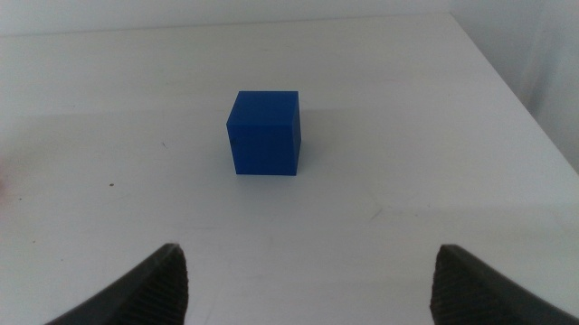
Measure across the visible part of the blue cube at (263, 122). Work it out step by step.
Physical size ≈ 6.9 cm
Opposite edges: (263, 91), (263, 174)
Size in the image = 174 - 91 = 83 px
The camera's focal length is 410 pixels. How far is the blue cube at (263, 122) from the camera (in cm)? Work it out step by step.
Distance from the camera = focal length × physical size / size in the image = 410 × 6.9 / 83 = 34.1 cm
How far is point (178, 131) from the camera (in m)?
0.398
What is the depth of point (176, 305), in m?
0.109
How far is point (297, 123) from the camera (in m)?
0.340
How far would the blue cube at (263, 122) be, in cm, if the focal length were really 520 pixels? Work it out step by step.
Distance from the camera = focal length × physical size / size in the image = 520 × 6.9 / 83 = 43.2 cm
